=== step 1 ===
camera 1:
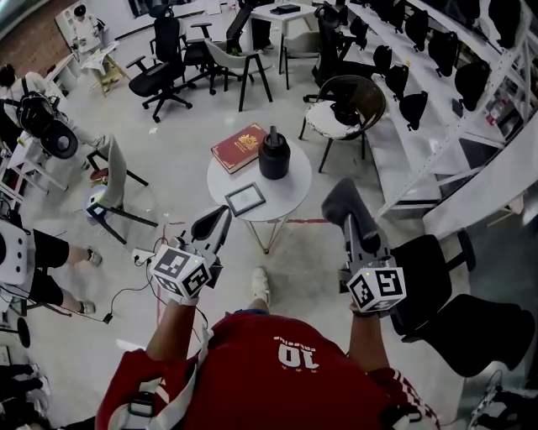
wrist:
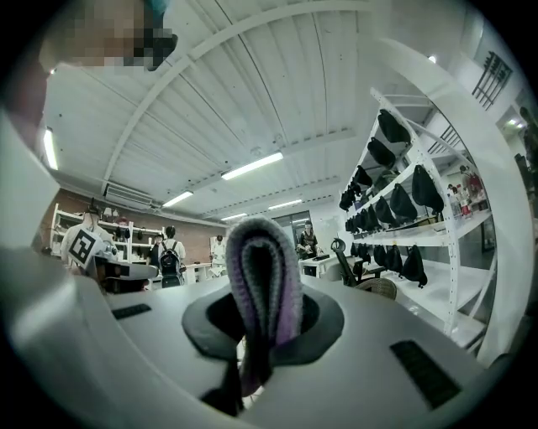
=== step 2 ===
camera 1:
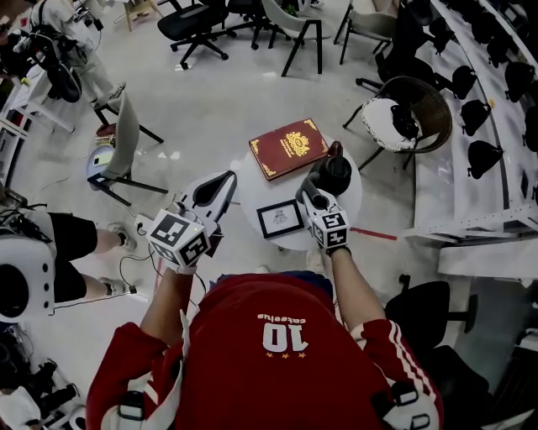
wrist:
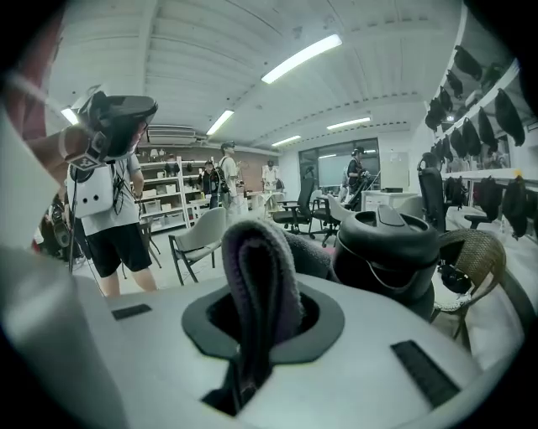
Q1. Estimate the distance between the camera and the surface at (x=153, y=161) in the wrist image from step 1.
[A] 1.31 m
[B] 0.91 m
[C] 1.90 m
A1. C

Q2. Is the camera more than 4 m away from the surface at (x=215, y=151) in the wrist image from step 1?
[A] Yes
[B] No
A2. B

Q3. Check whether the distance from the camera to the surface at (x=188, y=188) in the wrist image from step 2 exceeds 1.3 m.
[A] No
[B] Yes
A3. B

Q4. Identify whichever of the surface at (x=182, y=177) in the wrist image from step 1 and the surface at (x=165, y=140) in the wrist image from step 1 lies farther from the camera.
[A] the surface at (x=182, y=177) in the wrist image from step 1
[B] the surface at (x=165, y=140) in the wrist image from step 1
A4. A

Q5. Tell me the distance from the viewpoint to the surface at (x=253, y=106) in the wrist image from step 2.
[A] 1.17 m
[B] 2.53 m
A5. B

